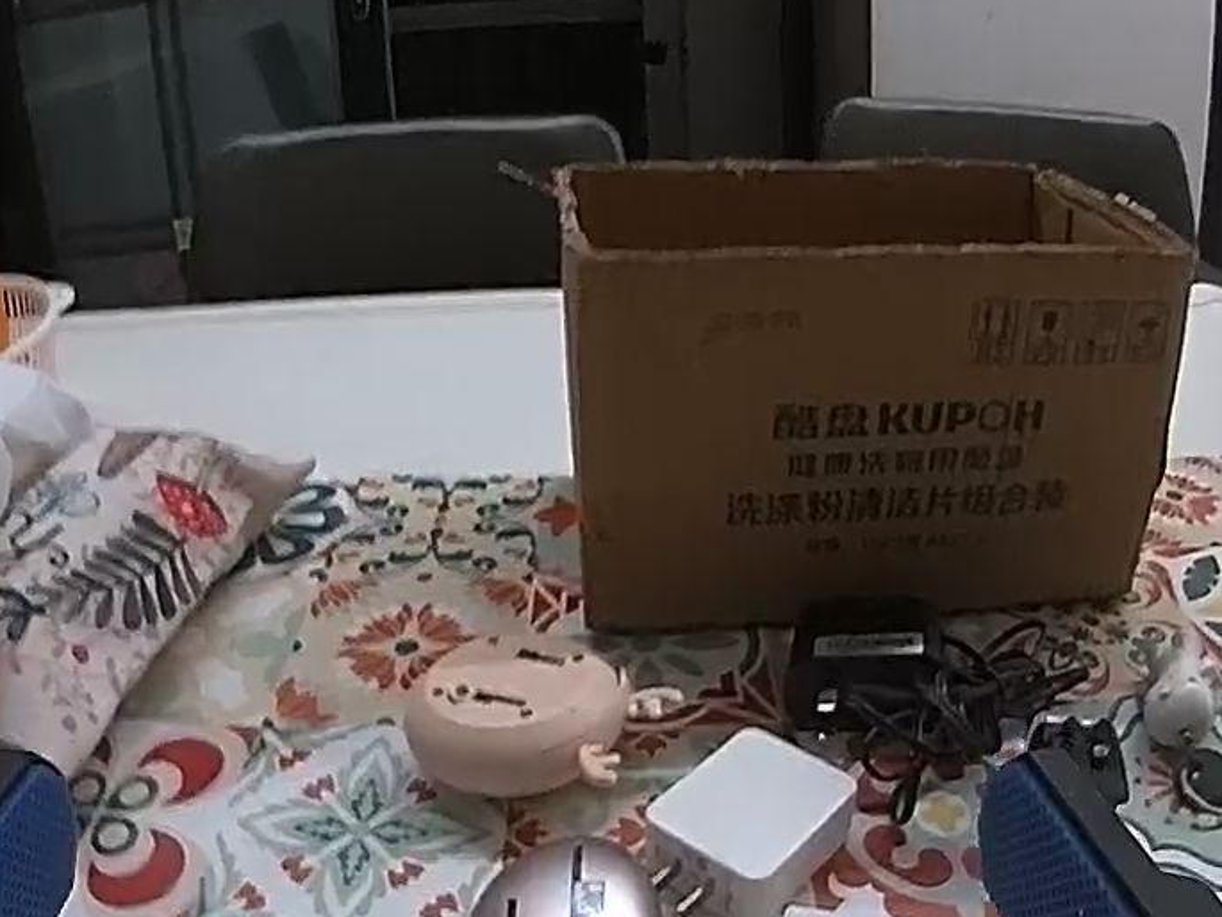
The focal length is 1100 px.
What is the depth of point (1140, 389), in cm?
35.8
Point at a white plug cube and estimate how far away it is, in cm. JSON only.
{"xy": [751, 821], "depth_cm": 29.6}
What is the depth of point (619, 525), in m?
0.39
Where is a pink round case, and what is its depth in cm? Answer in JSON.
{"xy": [514, 716], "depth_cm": 32.5}
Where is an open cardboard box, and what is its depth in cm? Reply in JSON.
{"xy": [876, 411], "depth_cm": 36.2}
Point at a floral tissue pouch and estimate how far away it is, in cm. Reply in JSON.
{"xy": [41, 580], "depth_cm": 36.3}
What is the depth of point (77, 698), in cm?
34.0
